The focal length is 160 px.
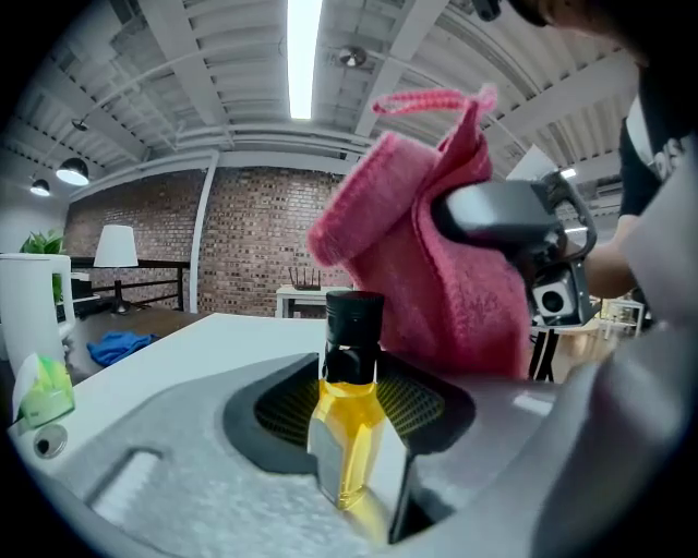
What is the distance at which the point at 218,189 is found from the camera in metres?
1.757

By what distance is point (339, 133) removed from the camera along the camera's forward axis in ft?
5.092

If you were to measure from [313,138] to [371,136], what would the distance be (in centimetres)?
90.6

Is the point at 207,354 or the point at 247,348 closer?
the point at 207,354

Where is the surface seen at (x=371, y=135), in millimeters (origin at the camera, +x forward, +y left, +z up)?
(1967, -332, 2041)

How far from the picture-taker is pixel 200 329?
420mm

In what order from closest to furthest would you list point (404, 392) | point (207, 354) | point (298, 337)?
1. point (404, 392)
2. point (207, 354)
3. point (298, 337)

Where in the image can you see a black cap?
(354, 324)

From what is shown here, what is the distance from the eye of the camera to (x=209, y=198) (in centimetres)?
173.5

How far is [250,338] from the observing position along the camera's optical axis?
441 millimetres

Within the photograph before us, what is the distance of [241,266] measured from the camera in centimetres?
188.6

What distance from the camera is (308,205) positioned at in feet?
6.718

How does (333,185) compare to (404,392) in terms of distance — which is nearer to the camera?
(404,392)

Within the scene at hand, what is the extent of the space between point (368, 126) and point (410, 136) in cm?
86.3

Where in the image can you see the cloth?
[436, 274]

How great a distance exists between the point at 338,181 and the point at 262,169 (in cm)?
108.2

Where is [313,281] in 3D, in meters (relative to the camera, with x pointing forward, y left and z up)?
(2.097, 0.452, -0.082)

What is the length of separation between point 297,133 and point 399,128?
1.369 m

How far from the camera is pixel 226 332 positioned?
44.5cm
